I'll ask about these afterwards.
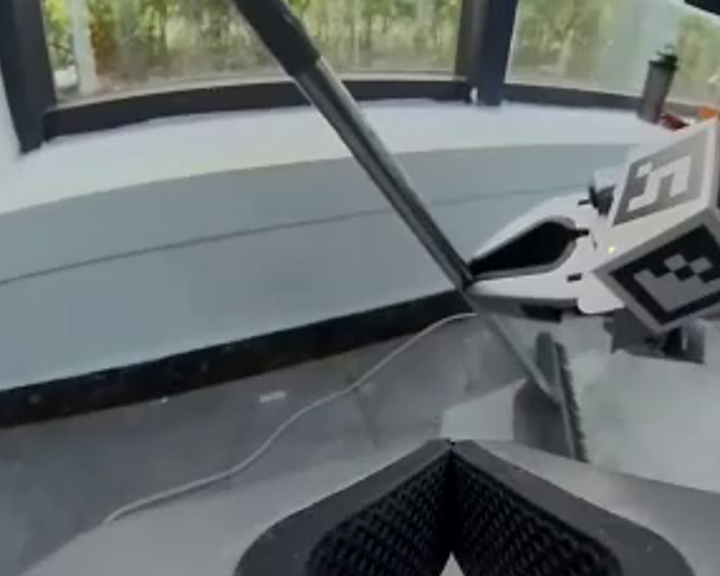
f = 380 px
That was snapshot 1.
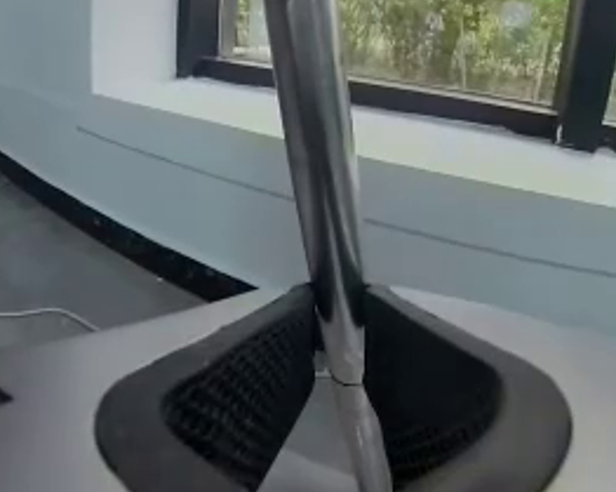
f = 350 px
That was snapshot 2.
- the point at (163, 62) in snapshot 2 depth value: 75.9 centimeters
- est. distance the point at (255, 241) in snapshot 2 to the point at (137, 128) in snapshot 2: 30.4 centimeters
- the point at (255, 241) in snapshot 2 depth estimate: 60.4 centimeters
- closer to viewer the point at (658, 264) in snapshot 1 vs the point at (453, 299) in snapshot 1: the point at (658, 264) in snapshot 1
